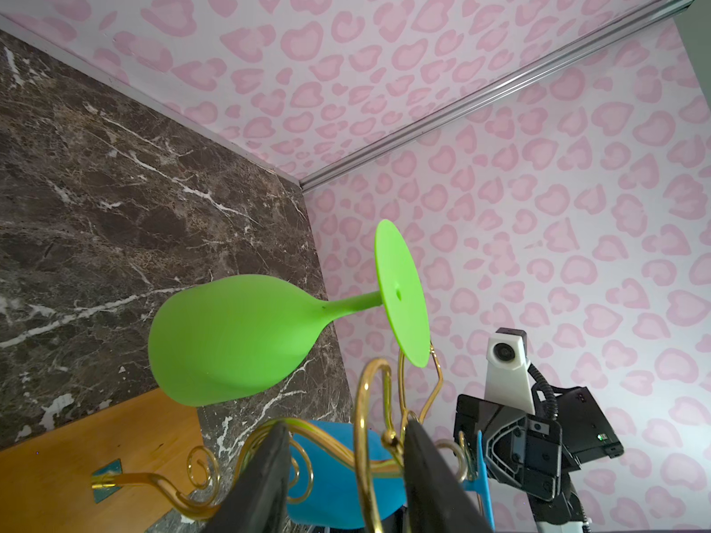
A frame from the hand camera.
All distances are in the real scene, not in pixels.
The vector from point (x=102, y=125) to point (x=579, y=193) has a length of 37 inches.
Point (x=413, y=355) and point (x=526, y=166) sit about 31 inches from each other.
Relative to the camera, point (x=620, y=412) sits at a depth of 27 inches.
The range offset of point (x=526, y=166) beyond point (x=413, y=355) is 24 inches.
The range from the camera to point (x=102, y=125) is 15 inches.
